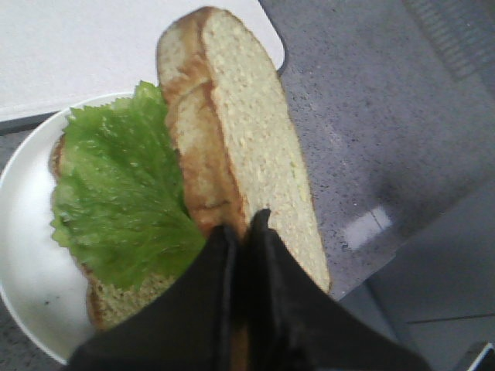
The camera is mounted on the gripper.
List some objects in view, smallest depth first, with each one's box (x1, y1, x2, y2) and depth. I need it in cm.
white plate: [0, 108, 94, 363], 20.9 cm
green lettuce leaf: [52, 82, 204, 288], 21.9 cm
white cutting board: [0, 0, 284, 128], 26.7 cm

